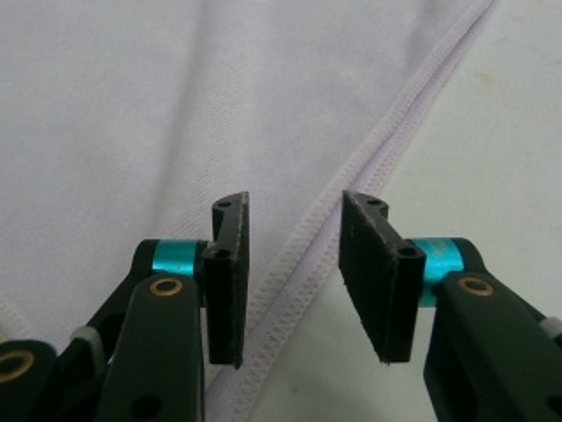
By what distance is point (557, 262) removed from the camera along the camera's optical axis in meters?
0.132

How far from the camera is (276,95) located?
18.1cm

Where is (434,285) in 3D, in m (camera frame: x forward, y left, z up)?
(0.071, -0.028, -0.014)

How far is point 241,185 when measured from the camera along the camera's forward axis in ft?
0.503

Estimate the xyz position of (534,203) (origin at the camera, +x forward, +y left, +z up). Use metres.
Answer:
(0.144, -0.092, 0.003)

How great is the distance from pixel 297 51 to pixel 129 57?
0.092 m

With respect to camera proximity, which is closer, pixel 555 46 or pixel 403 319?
pixel 403 319

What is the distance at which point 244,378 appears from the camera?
106 mm

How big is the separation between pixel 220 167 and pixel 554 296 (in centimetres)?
12.4

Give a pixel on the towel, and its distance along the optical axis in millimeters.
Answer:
(60, 113), 180 millimeters

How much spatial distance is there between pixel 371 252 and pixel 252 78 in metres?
0.138

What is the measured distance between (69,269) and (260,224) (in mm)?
72

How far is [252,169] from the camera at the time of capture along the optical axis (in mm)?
157

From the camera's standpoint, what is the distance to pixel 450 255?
0.239 ft

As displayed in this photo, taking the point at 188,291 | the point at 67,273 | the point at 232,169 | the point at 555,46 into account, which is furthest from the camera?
the point at 555,46

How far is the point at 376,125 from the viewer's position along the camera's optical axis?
16.8 centimetres

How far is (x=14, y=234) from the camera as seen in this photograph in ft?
0.469

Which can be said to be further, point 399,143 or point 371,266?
point 399,143
